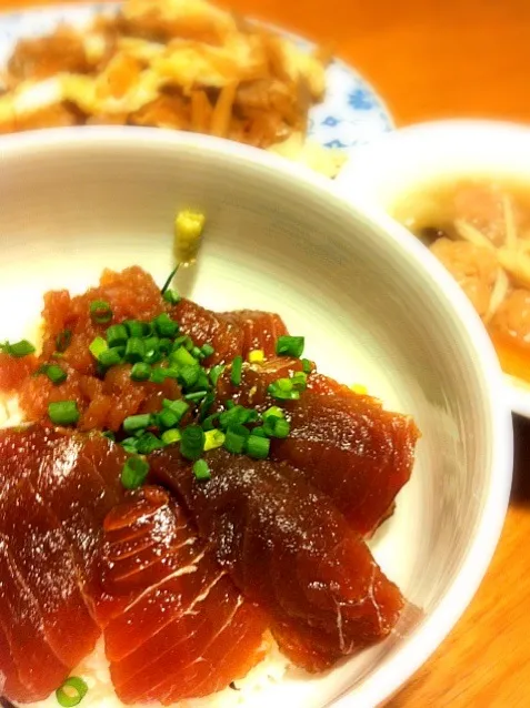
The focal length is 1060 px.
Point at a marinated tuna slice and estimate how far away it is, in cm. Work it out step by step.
Position in the image: (287, 555)
Endpoints: (176, 448), (373, 641)
Size in pixels = sqrt((373 - 176)^2 + (641 - 448)^2) = 276 px
Actual size ≈ 6.0 cm
Depth = focal length * actual size / size in pixels = 1060 * 6.0 / 276 = 23.0 cm
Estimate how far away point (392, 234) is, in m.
0.268
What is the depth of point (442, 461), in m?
0.257
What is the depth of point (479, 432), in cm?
24.0
